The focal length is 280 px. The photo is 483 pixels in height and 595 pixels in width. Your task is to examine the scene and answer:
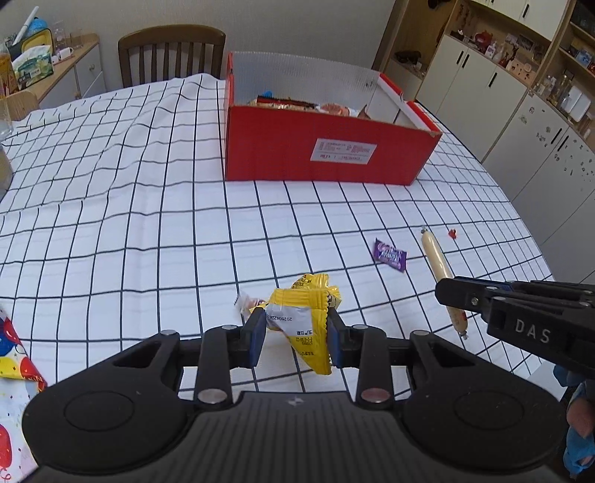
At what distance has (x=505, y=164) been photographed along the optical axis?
1546 mm

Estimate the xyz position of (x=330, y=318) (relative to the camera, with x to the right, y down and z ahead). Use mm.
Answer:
(17, 34, 129)

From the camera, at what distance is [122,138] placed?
0.338 m

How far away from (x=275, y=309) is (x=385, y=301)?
0.551ft

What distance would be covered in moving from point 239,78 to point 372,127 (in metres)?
0.249

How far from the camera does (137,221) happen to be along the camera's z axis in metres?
0.267

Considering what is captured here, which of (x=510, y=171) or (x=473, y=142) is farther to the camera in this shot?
(x=473, y=142)

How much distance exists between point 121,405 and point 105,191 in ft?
1.046

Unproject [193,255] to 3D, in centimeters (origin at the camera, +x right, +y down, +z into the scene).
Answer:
(-9.8, 0.7, 26.1)

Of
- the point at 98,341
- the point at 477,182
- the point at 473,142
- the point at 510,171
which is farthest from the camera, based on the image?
the point at 473,142

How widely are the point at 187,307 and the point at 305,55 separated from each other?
1.235 meters

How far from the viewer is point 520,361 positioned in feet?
0.834

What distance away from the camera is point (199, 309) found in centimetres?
23.2

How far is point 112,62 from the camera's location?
75.0 centimetres

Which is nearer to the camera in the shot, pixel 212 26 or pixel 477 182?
pixel 477 182

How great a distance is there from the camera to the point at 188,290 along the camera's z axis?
0.788ft

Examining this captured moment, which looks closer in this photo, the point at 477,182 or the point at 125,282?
the point at 125,282

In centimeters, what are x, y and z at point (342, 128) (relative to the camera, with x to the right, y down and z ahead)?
(5.4, -13.1, 28.3)

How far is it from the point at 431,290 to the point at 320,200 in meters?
0.173

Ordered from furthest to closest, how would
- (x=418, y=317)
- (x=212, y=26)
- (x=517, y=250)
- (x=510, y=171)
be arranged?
1. (x=510, y=171)
2. (x=212, y=26)
3. (x=517, y=250)
4. (x=418, y=317)

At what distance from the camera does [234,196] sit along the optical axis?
315 mm

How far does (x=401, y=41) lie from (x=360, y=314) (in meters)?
3.199

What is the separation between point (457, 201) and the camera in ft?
1.341
